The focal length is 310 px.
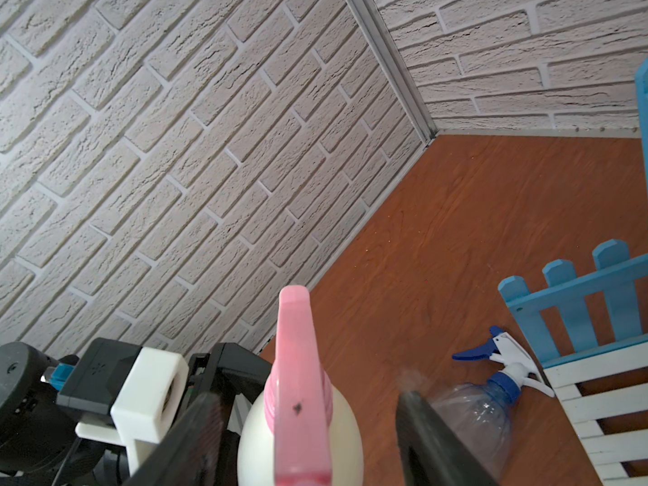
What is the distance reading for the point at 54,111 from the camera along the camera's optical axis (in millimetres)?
476

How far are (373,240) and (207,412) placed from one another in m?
0.64

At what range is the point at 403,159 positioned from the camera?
2.769 feet

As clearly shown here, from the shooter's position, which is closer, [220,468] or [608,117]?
[220,468]

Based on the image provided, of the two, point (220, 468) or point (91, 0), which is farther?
point (91, 0)

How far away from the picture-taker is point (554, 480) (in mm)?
318

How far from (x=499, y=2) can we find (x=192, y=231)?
662mm

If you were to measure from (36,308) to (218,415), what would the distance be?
2.215 ft

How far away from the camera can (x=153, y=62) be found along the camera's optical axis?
0.52 metres

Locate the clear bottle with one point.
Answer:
(475,407)

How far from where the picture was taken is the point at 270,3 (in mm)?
579

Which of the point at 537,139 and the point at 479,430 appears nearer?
the point at 479,430

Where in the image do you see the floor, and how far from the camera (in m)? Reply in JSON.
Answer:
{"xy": [479, 232], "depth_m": 0.541}

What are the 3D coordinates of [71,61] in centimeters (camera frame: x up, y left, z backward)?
(27.4, 40.8, -46.9)

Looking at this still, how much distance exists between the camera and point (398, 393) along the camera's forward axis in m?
0.46

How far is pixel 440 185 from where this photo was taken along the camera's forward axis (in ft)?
2.22

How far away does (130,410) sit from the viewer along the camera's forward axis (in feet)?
0.45

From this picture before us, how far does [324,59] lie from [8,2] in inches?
20.58

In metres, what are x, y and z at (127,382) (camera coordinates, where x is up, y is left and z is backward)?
(-0.062, 0.093, -0.142)
